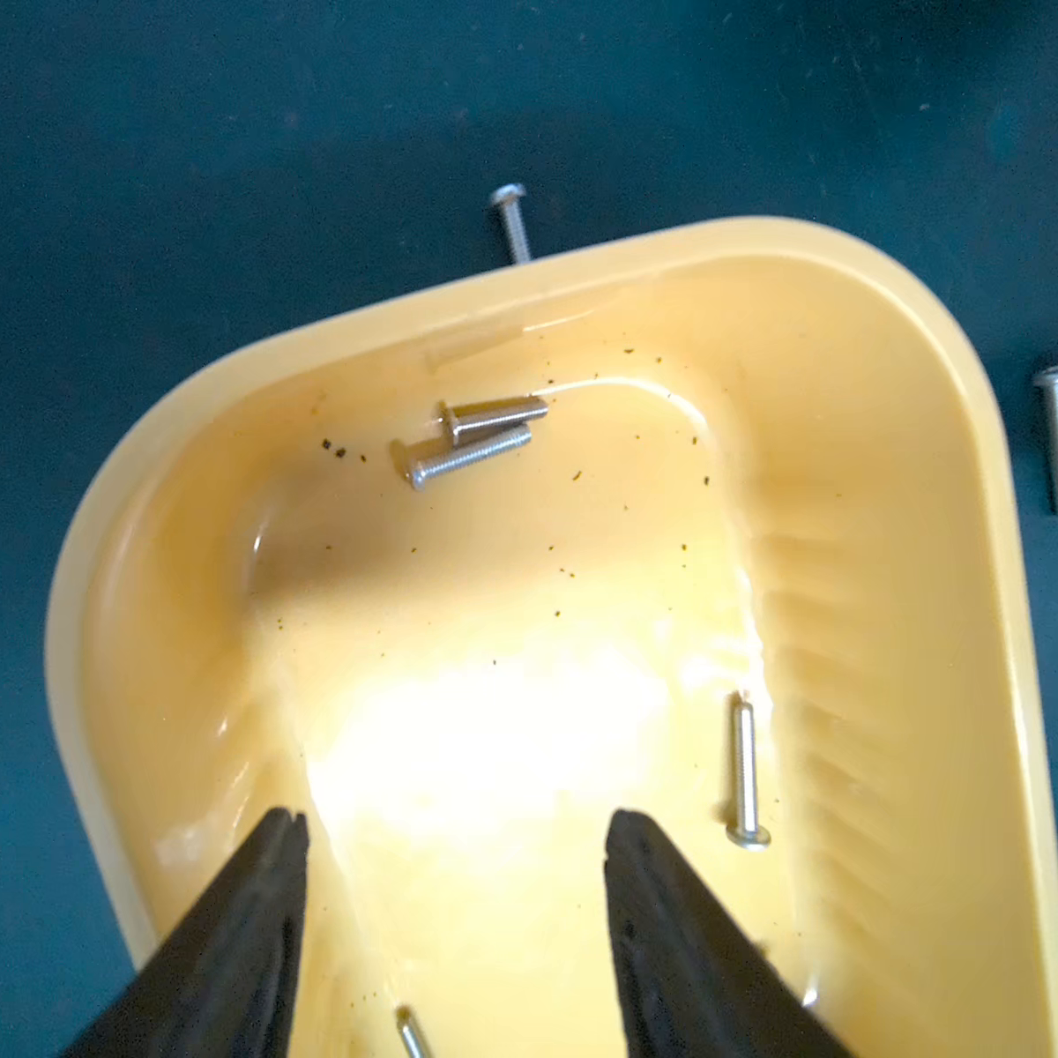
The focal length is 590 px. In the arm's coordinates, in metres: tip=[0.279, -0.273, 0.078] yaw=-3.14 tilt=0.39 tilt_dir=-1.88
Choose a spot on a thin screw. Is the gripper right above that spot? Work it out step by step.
Thin screw: pixel (423, 468)
Where the gripper would land: (428, 686)
Error right in the image: about -0.002 m
Error up in the image: about 0.056 m
Image right, in the arm's axes = (cos(yaw), sin(yaw)) = (cos(-3.14), sin(-3.14)) = (-1.000, -0.002)
Image up, in the arm's axes = (-sin(yaw), cos(yaw)) = (0.002, -1.000)
Move = error right * image right + error up * image up = -0.002 * (-1.000, -0.002) + 0.056 * (0.002, -1.000) = (0.002, -0.056) m
New position = tip + move = (0.279, -0.273) + (0.002, -0.056) = (0.281, -0.329) m
Distance to move = sqrt(0.002^2 + (-0.056)^2) = 0.056 m
Lined up (within 0.02 m)? 0.056 >= 0.02, so no
